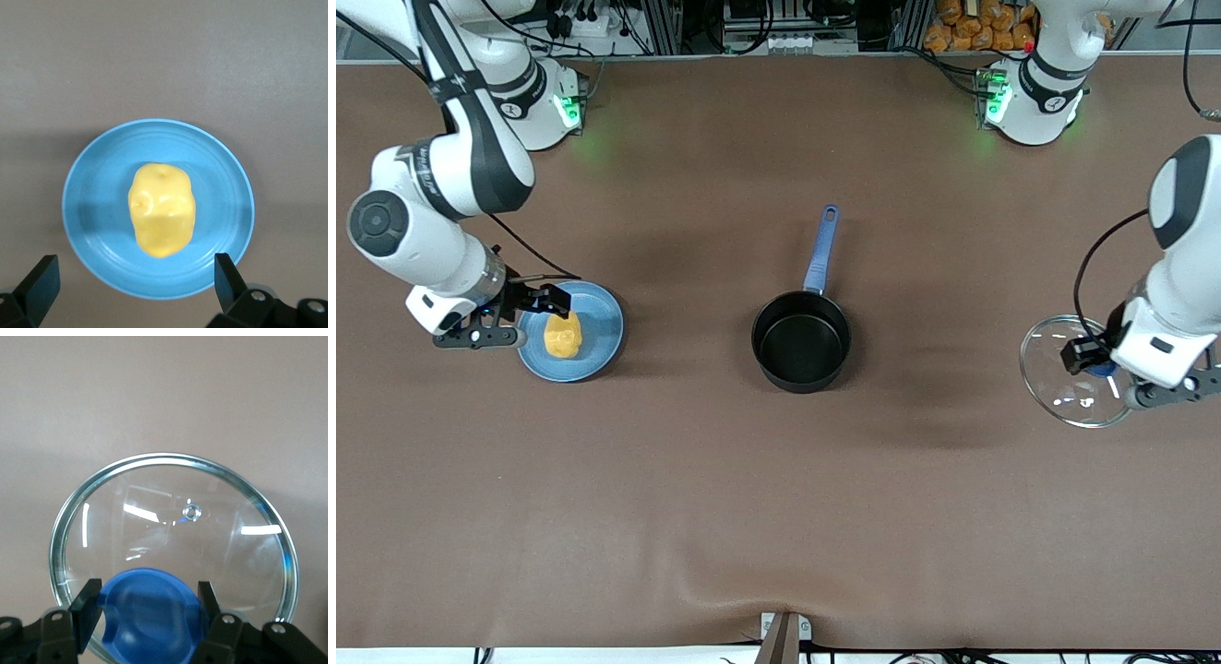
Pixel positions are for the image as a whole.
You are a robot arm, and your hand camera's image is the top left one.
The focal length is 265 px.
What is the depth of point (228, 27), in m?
0.252
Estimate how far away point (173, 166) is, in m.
0.255
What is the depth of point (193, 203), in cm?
24.7
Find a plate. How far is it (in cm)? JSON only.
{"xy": [92, 198], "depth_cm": 29.0}
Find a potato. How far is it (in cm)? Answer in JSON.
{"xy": [161, 208], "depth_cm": 23.6}
